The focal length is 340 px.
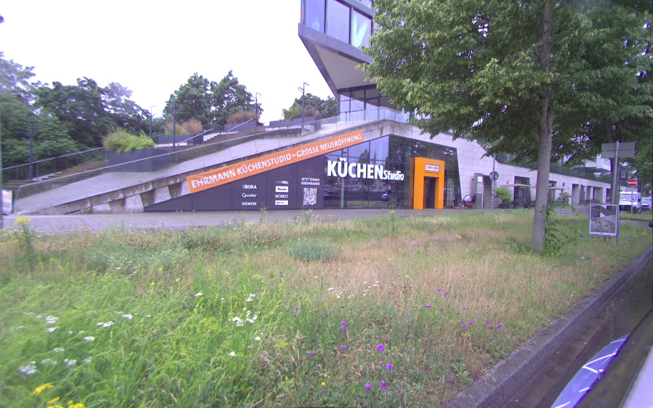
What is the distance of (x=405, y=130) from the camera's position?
1017 inches

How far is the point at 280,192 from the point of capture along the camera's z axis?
19.3 metres

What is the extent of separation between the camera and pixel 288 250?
6.26 meters

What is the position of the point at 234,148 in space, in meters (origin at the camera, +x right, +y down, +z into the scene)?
(-5.49, -3.14, 21.24)

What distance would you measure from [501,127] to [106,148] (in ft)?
65.1

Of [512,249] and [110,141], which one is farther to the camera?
[110,141]

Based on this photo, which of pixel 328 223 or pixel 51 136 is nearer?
pixel 328 223

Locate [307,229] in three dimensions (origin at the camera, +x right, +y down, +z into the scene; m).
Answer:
(-0.39, 0.79, 9.36)

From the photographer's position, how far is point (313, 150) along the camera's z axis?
20505 millimetres

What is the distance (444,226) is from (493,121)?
11.4 feet

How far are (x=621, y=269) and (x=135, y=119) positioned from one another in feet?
150

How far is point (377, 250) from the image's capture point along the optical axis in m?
6.77

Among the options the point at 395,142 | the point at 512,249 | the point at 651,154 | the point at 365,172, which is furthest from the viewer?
the point at 395,142

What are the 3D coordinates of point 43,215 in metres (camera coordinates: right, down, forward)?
(-10.55, 0.56, 12.77)

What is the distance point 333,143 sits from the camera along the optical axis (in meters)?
21.4

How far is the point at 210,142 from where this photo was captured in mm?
24440

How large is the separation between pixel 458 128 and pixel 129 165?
44.7 feet

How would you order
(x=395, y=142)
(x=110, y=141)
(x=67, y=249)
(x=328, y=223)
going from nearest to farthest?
(x=67, y=249) < (x=328, y=223) < (x=110, y=141) < (x=395, y=142)

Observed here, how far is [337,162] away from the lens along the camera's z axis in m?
21.7

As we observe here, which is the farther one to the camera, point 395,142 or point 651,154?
point 395,142

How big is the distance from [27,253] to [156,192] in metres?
11.4

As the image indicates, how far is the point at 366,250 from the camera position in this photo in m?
6.78

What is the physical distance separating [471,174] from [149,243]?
3289cm
